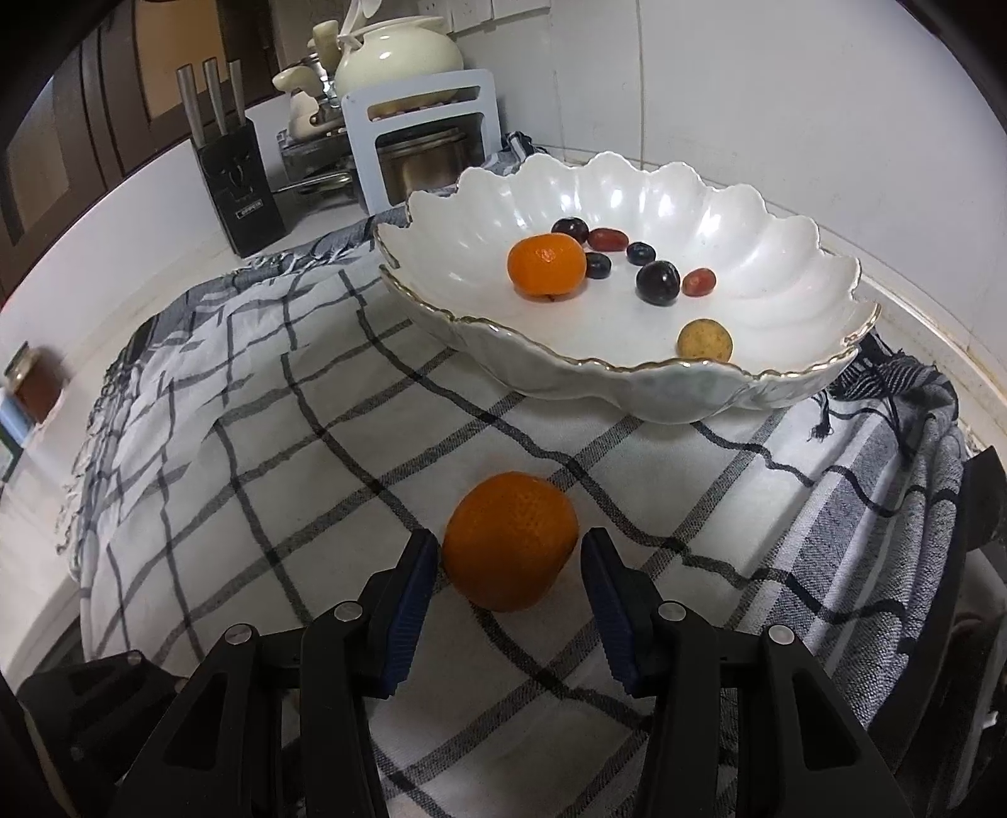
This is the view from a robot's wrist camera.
> Which direction, right or left, would a robot push the white bowl located at (x=792, y=316) to get it to the orange fruit located at (x=511, y=532)?
Left
> In camera-relative terms, what left/right, up/down and forward/back movement carries the cloth located at (x=267, y=452) to the position of the white bowl located at (x=792, y=316)?
30.5 cm right; 8.2 cm up; 0.0 cm back
> In the wrist camera image, which vertical direction is the orange fruit located at (x=511, y=532) from the white bowl located at (x=792, y=316)? Reply with down or up.
Down
> Does the orange fruit located at (x=511, y=532) measure narrower than 6 cm? Yes or no?
Yes
> Measured from the camera, is the orange fruit located at (x=511, y=532) farther or closer than the white bowl located at (x=792, y=316)?
Closer
